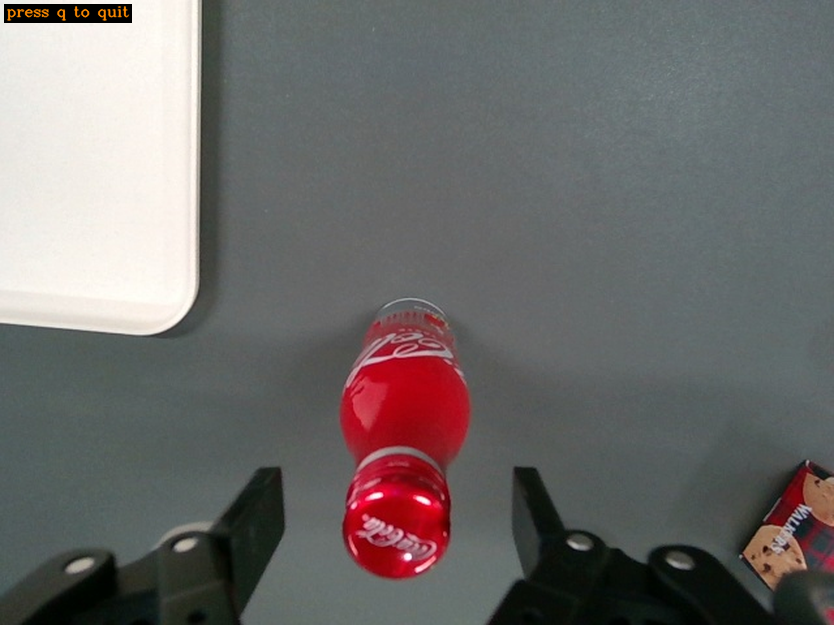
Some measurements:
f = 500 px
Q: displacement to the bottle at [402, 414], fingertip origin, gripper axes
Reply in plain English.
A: Approximately 0.003 m to the right, 0.018 m up and 0.013 m forward.
